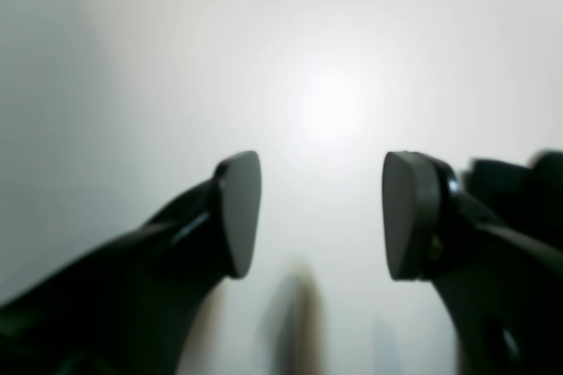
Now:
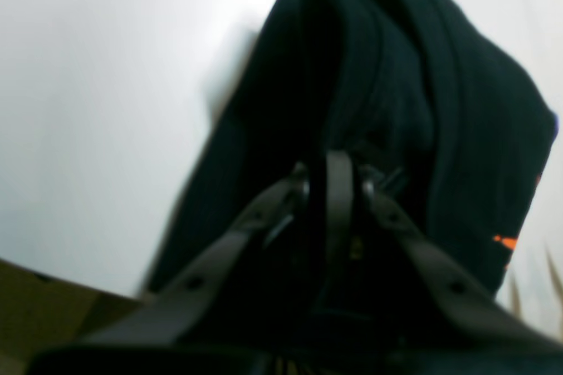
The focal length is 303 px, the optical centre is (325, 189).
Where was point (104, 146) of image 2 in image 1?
[246, 286]
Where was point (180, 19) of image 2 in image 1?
[294, 169]
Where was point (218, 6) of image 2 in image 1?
[322, 152]
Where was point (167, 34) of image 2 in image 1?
[286, 184]
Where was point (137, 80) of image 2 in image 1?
[267, 227]
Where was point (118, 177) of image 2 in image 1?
[257, 313]
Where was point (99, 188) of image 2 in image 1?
[244, 324]
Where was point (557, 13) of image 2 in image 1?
out of view
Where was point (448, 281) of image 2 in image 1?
on the gripper
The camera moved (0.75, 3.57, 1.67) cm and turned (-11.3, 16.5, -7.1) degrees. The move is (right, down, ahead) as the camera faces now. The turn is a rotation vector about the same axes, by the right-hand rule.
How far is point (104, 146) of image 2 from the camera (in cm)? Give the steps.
Match in image 1: (246, 286)
Lens distortion: small
Corrected for the turn = (246, 286) rotated by (11.3, -16.5, 7.1) degrees = (139, 214)
Disparity in y = 214 − 146 = 68 px
Pixels from centre = 214 − 189 = 25 px
Depth = (focal length × move down − pixels from centre × move ahead) ÷ disparity = (303 × 3.57 − 25 × 1.67) ÷ 68 = (1081.71 − 41.75) ÷ 68 = 1039.96 ÷ 68 = 15.3 cm
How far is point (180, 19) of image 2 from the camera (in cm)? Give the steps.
Match in image 1: (294, 169)
Lens distortion: small
Corrected for the turn = (294, 169) rotated by (11.3, -16.5, 7.1) degrees = (205, 93)
Disparity in y = 93 − 19 = 74 px
Pixels from centre = 93 − 189 = -96 px
Depth = (focal length × move down − pixels from centre × move ahead) ÷ disparity = (303 × 3.57 − (-96) × 1.67) ÷ 74 = (1081.71 − (-160.32)) ÷ 74 = 1242.03 ÷ 74 = 16.8 cm
